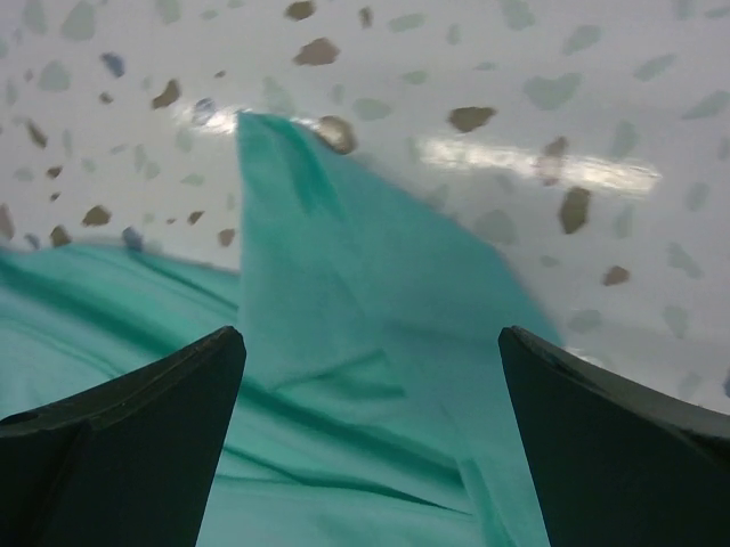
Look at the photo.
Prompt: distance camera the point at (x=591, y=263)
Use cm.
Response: 19.5

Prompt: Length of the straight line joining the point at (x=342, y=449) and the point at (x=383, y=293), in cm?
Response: 8.7

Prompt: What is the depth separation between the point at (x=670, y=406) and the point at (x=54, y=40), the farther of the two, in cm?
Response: 15.5

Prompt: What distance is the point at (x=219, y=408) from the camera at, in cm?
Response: 12.6

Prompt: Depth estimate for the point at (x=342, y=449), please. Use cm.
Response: 23.3

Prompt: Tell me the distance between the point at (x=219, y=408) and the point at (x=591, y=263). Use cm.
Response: 16.1

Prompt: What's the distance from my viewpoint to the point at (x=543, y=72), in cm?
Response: 18.6

